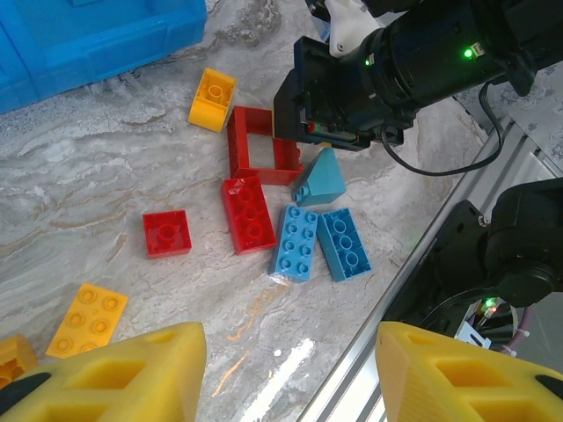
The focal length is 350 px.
(1) How much approach distance remains between the fingertips and the yellow flat brick? Answer in centimetres.
Solution: 10.2
(2) Relative to the hand, does the orange scrap fall on the left or right?
Solution: left
(3) How far left or right of the fingertips is the red two-by-two? Answer in centimetres. Positive means right.
Solution: -9.4
(4) Using the camera on my hand, how far up or down is the orange scrap from where I point? Answer in centimetres. Positive means down.
Solution: 8.6
(5) Is the red two-by-four within a radius of 50 cm around the gripper fingertips?
Solution: Yep.
(6) Side offset from my fingertips to the yellow flat brick? Answer in centimetres. Positive means right.
Solution: -13.4
(7) how far till the fingertips are even with the orange scrap
Answer in centimetres.
Solution: 6.9
